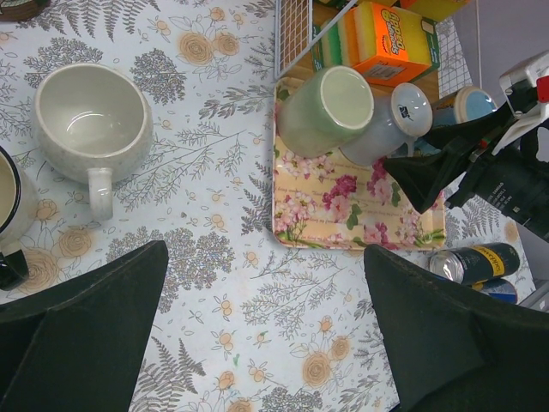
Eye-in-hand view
1. Swiping the mug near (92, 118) toward the gripper: right or left, from the camera's view? Return JSON.
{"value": "right"}
2. If the mug switched sides relative to the gripper, would it end up on the camera's right? Return JSON.
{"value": "yes"}
